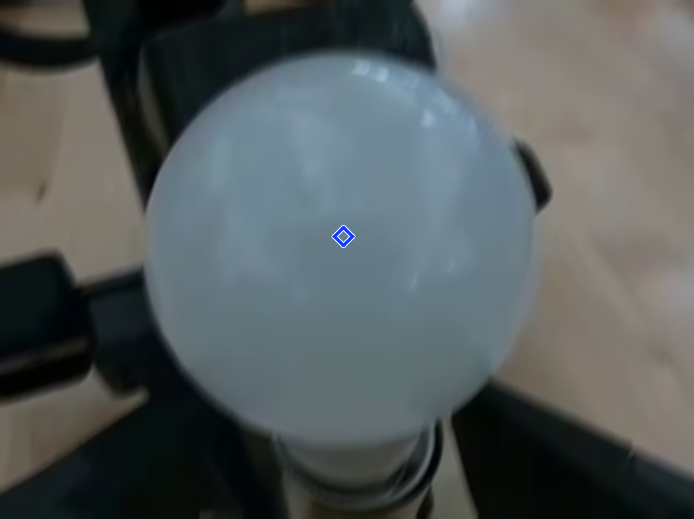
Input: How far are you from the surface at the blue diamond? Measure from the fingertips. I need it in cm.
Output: Approx. 4.7 cm.
